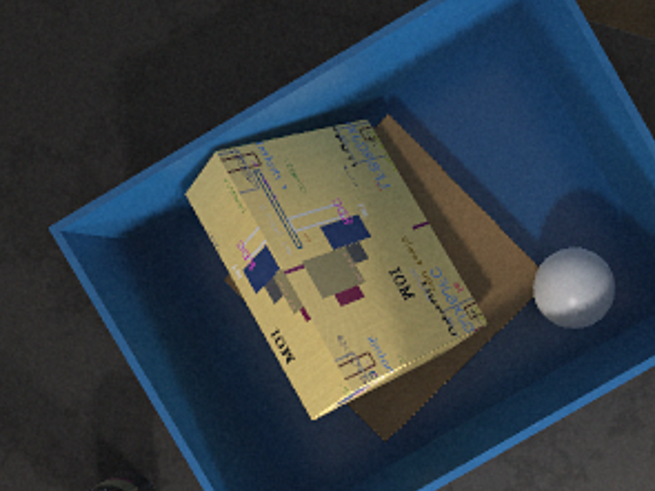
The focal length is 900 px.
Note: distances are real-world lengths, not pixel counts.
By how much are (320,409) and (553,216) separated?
0.283 m

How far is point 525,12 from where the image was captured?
2.453 feet

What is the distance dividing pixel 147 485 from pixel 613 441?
0.420 meters

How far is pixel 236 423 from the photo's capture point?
2.571 feet

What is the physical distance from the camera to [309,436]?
803mm

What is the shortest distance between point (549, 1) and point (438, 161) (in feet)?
0.600

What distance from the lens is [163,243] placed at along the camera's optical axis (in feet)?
2.708

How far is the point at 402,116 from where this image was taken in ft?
2.635

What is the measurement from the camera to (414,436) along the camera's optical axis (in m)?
0.791

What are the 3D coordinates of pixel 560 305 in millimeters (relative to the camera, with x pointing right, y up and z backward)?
(186, -47, -700)

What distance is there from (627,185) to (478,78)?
166 millimetres

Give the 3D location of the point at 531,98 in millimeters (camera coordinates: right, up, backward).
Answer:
(181, 129, -790)

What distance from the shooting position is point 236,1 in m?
0.828

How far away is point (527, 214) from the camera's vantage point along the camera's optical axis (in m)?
0.786
